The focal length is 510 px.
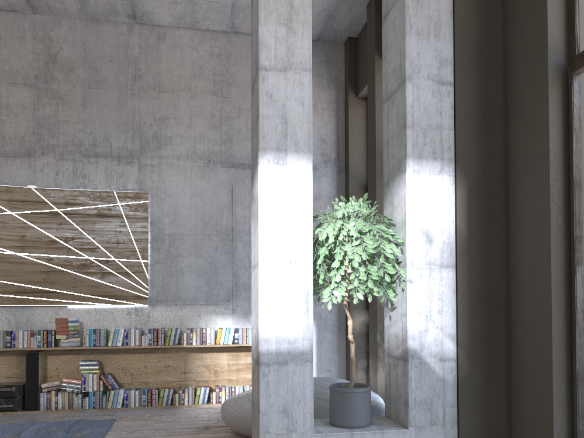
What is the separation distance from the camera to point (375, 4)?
21.9 ft

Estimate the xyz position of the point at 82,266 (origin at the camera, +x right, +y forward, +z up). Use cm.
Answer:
(-273, 666, -62)

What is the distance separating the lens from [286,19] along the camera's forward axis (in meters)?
4.07

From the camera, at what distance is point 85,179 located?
6.90m

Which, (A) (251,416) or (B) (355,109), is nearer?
(A) (251,416)

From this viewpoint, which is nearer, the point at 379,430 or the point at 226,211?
the point at 379,430

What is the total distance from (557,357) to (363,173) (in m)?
4.36

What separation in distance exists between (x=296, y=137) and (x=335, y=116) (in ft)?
12.8

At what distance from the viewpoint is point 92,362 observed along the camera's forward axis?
628cm

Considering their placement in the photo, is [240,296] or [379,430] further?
[240,296]

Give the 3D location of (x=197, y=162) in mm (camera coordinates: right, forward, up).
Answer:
(-1299, 7216, 755)

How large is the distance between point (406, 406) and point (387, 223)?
148 cm

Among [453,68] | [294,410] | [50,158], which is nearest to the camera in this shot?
[294,410]

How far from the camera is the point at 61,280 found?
655 centimetres

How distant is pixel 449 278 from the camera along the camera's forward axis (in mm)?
3972

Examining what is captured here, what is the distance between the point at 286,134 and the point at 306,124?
0.17 m

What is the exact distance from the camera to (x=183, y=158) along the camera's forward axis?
7.19 m

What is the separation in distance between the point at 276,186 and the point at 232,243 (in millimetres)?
3403

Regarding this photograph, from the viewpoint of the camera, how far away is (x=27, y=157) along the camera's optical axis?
6819 mm

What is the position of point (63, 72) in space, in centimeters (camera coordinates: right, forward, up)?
(-300, 709, 190)

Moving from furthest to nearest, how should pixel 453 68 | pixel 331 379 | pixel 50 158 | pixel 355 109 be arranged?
pixel 355 109
pixel 50 158
pixel 331 379
pixel 453 68

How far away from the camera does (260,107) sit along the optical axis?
3.92m

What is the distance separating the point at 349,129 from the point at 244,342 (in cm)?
333
